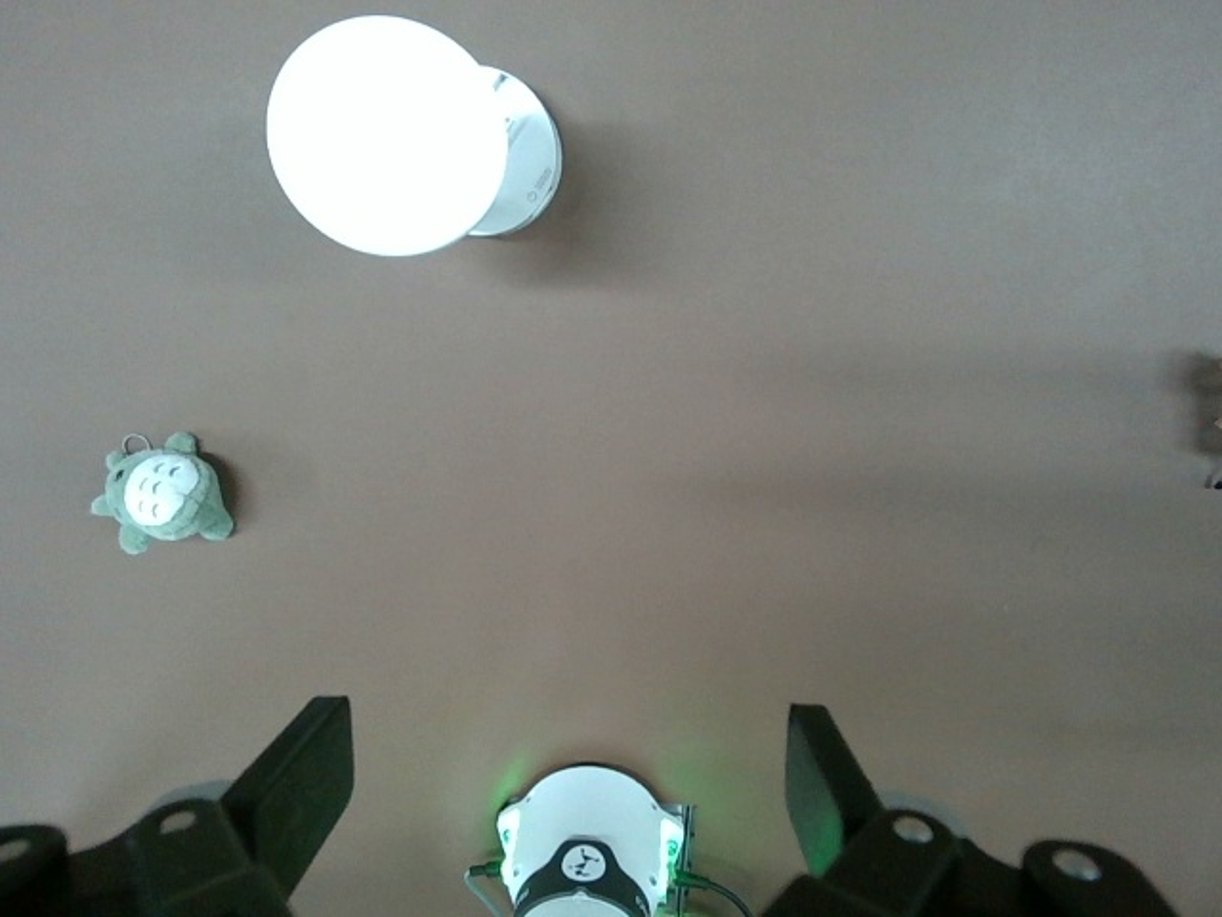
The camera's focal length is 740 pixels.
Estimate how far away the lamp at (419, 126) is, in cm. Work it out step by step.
Real size ≈ 11.3 cm
Opposite edges: (349, 244), (465, 51)
Apparent size = √((465 − 349)² + (244 − 51)²) = 225 px
Distance = focal length × real size / apparent size = 740 × 11.3 / 225 = 37.2 cm
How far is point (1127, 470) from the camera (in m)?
0.628
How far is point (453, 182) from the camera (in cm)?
37.3
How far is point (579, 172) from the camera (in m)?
0.576
